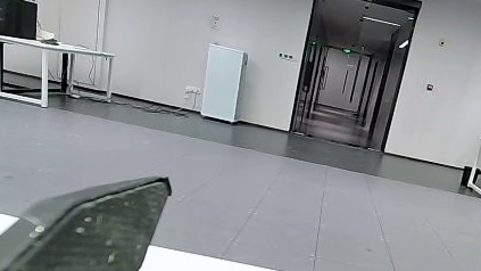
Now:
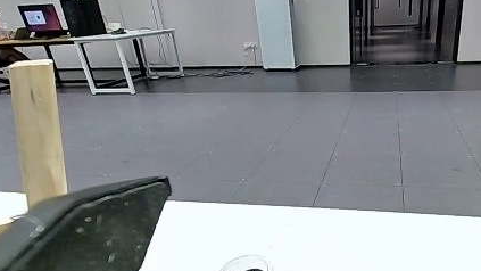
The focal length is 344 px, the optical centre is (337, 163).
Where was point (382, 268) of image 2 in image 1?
out of view
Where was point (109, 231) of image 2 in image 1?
on the gripper
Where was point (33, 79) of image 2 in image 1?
out of view
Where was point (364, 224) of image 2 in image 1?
out of view
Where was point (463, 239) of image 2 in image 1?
out of view
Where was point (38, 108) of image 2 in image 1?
out of view
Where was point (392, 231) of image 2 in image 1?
out of view
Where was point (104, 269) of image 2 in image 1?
on the gripper
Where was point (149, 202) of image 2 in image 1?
on the gripper
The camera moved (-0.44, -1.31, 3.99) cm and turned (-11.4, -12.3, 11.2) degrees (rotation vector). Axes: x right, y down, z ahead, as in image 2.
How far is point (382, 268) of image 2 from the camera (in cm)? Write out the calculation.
In image 1: out of view, so can't triangulate
Depth ≈ 37.0 cm
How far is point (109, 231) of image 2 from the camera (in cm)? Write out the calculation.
In image 1: it moves with the camera, so can't triangulate
Depth ≈ 7.3 cm
